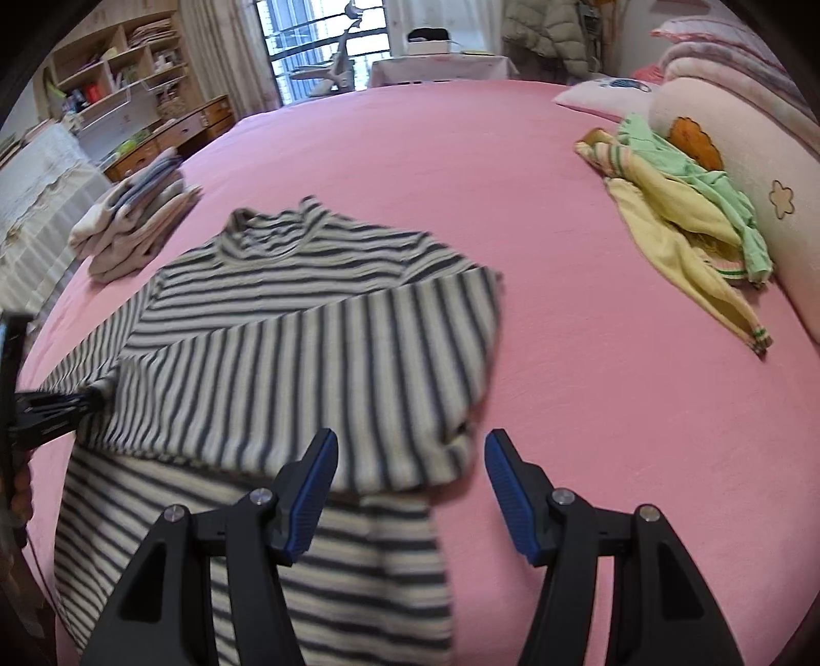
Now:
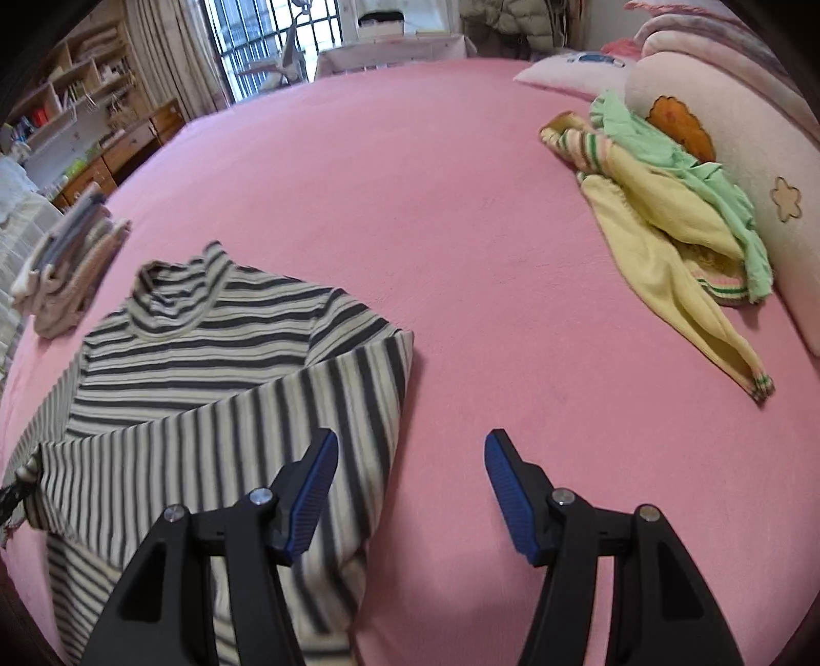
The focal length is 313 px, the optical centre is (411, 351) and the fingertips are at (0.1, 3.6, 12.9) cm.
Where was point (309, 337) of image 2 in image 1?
[403, 261]
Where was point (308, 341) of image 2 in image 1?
[403, 263]
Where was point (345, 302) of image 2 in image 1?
[434, 239]
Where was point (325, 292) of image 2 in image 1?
[415, 234]
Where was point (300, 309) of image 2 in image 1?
[393, 244]
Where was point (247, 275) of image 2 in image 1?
[342, 221]
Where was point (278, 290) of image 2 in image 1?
[370, 233]
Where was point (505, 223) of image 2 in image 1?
[548, 206]
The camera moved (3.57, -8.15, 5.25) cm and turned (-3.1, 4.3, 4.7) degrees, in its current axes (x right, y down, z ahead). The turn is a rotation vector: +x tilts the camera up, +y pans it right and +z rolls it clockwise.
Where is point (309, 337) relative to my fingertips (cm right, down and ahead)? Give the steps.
Same point in image 1: (403, 261)
Lens distortion: small
Corrected for the turn = (403, 261) rotated by (3.1, -4.3, -4.7) degrees = (371, 244)
Shift in y = 244 - 337 = -93 px
Pixels from centre = 244 - 351 = -107 px
Depth = (focal length * move down - pixels from centre * move ahead) / shift = (313 * (-8.15) - (-107) * 5.25) / (-93) = (-2550.95 - (-561.75)) / (-93) = -1989.2 / (-93) = 21.4 cm
Right of the camera ~ -7.3 cm
Down from the camera ~ -1.0 cm
Offset = (right, down, depth) - fingertips = (-7.3, -1.0, 21.4) - (0.1, 3.6, 12.9) = (-7.4, -4.6, 8.5) cm
Between the fingers? no
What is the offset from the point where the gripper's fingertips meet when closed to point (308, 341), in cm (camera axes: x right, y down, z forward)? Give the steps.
Same point in image 1: (403, 263)
Lens distortion: small
Corrected for the turn = (403, 263) rotated by (3.1, -4.3, -4.7) degrees = (371, 246)
Shift in y = 246 - 341 = -95 px
Pixels from centre = 246 - 351 = -105 px
Depth = (focal length * move down - pixels from centre * move ahead) / shift = (313 * (-8.15) - (-105) * 5.25) / (-95) = (-2550.95 - (-551.25)) / (-95) = -1999.7 / (-95) = 21.0 cm
Right of the camera ~ -7.2 cm
Down from the camera ~ -0.7 cm
Offset = (right, down, depth) - fingertips = (-7.2, -0.7, 21.0) - (0.1, 3.6, 12.9) = (-7.3, -4.3, 8.1) cm
Between the fingers? no
